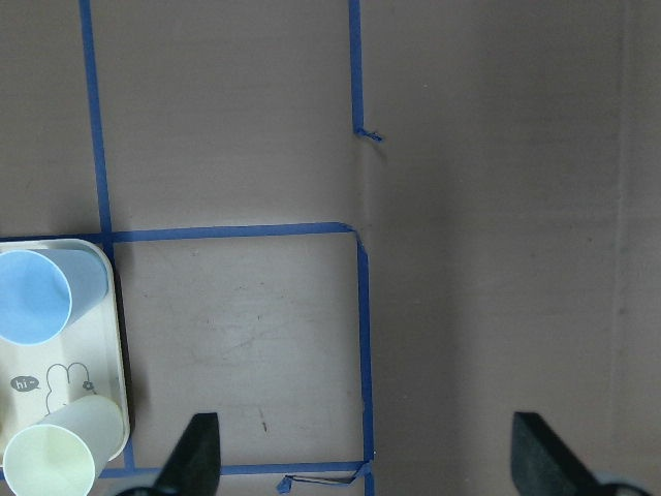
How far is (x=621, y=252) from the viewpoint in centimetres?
44.8

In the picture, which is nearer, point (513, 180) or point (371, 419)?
point (513, 180)

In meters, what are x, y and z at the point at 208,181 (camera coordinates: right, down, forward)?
(-0.118, -0.061, 0.443)

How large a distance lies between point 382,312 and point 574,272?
185 millimetres

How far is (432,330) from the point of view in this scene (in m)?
0.458

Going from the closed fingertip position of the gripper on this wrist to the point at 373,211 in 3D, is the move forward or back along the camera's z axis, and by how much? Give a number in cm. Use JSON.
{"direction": "forward", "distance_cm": 28.4}

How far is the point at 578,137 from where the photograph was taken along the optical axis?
435mm

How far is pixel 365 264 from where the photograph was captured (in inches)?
17.74

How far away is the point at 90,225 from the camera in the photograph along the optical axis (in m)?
0.451

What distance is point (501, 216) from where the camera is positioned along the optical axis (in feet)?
1.457

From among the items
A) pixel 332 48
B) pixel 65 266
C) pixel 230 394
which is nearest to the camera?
pixel 65 266

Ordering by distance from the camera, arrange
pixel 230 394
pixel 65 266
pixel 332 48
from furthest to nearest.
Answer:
pixel 230 394
pixel 332 48
pixel 65 266

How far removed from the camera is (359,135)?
43.6cm

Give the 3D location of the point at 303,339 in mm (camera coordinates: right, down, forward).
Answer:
(-31, 89, 461)

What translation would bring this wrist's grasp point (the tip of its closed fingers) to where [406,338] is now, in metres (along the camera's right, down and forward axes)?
(0.057, 0.029, 0.299)

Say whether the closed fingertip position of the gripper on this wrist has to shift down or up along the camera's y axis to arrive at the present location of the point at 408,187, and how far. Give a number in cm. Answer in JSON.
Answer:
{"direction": "up", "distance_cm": 11.4}

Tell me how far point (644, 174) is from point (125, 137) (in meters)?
0.479

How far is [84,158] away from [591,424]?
549mm

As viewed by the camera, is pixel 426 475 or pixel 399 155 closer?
pixel 399 155

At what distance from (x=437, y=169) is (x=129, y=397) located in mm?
371

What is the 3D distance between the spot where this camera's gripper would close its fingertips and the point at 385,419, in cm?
33.0

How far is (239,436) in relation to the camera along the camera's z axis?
1.554 feet

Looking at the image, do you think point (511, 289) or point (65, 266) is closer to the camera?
point (65, 266)

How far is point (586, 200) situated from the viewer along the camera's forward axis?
0.442m

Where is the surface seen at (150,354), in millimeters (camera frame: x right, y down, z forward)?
(-180, 105, 466)

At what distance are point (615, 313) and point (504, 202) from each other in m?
0.153

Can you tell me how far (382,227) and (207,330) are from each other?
19.5cm
